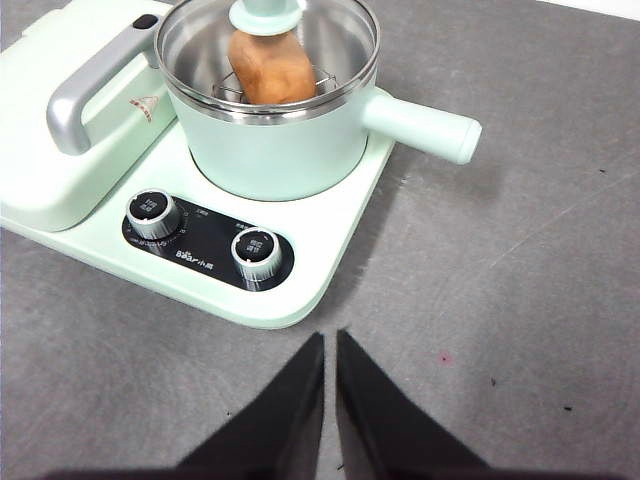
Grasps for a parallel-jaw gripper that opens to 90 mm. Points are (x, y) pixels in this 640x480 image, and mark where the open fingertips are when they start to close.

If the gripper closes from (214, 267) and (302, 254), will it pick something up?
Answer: Yes

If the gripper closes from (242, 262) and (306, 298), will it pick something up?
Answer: No

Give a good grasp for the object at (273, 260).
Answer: [[220, 267], [295, 249]]

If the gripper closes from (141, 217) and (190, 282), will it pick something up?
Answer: No

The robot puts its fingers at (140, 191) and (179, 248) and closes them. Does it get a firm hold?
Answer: Yes

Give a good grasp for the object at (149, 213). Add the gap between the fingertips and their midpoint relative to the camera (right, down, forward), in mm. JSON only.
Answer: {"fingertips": [[111, 198], [201, 239]], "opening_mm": 83, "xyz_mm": [-129, -15, 337]}

